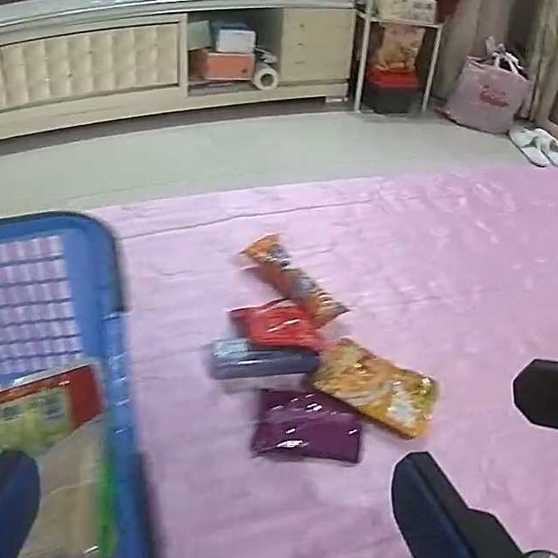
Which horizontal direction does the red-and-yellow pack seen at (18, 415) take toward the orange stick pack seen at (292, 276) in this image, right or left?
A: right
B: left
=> A
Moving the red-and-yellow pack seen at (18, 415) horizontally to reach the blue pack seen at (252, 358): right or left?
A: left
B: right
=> B
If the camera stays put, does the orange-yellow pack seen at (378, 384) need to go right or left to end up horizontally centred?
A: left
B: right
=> A
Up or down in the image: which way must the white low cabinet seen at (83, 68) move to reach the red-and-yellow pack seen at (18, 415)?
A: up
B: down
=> B
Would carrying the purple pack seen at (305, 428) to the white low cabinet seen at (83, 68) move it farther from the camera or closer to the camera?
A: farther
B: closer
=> A
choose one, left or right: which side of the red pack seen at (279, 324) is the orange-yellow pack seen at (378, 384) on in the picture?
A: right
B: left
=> A
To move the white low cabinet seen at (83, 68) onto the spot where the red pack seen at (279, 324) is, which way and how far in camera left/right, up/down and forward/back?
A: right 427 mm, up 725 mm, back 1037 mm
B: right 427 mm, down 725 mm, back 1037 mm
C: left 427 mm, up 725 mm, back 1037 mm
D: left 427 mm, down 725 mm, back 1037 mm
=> B
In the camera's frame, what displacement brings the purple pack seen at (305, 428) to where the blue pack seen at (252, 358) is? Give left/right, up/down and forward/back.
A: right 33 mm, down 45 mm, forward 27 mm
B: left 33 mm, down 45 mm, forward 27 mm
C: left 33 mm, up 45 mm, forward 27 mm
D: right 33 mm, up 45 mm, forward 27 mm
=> C
